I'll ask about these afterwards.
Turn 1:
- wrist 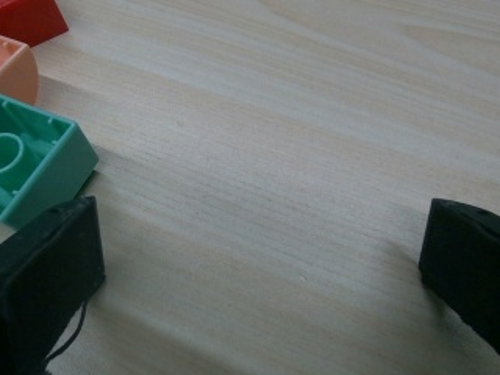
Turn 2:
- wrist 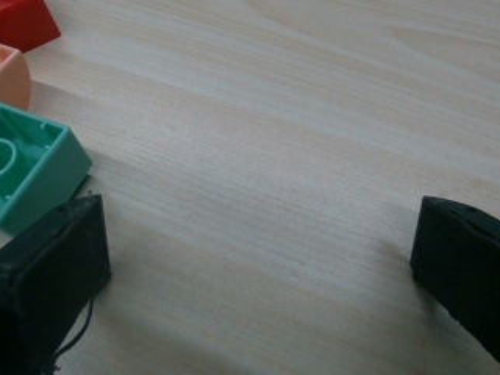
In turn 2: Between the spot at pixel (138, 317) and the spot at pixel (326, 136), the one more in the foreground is the spot at pixel (138, 317).
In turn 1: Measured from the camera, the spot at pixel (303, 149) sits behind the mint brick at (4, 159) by 0.025m.
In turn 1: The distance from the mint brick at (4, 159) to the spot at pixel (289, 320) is 0.092m.
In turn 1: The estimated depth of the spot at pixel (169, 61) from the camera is 0.135m.
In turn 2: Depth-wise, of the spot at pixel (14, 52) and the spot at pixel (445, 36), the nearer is the spot at pixel (14, 52).
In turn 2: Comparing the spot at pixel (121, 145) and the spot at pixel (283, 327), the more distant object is the spot at pixel (121, 145).
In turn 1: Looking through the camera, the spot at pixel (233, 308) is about 0.093m away.
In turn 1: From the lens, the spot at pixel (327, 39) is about 0.144m away.
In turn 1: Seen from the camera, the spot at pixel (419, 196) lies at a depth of 0.112m.
